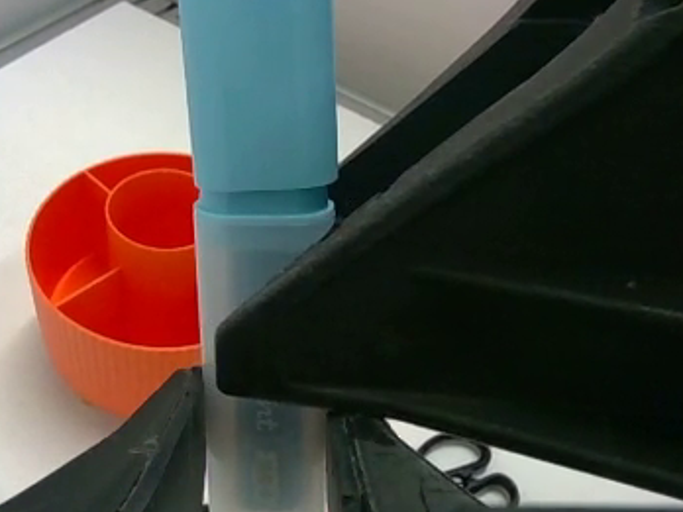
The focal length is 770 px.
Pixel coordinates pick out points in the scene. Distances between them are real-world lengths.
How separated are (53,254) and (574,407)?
0.375 metres

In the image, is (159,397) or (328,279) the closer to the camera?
(328,279)

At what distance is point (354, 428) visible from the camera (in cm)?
11.0

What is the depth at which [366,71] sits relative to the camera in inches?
30.17

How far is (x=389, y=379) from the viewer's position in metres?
0.112

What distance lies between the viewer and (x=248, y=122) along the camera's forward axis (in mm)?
116

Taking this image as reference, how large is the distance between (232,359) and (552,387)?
46 mm

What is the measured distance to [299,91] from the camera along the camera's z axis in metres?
0.115

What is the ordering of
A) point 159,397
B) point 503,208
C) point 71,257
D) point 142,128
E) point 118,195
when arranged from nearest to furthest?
point 503,208, point 159,397, point 118,195, point 71,257, point 142,128

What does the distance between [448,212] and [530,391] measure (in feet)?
0.095

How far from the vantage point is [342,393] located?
113 millimetres

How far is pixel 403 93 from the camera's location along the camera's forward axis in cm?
75.9

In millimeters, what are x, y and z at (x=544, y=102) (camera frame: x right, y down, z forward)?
(24, -18, 96)

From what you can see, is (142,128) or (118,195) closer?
(118,195)

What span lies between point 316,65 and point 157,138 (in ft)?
1.735

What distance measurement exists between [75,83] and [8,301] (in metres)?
0.242

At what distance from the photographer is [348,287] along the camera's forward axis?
108 millimetres

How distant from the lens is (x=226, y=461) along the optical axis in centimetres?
13.6

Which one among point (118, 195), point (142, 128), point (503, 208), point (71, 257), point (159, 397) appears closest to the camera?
point (503, 208)

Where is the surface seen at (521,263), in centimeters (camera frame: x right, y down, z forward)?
(2.4, 0.1, 10.4)

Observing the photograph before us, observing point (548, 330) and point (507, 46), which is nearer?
point (548, 330)

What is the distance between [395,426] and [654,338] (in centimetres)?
38.0

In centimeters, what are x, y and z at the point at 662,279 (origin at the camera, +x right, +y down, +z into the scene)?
(4.2, 0.3, 10.2)
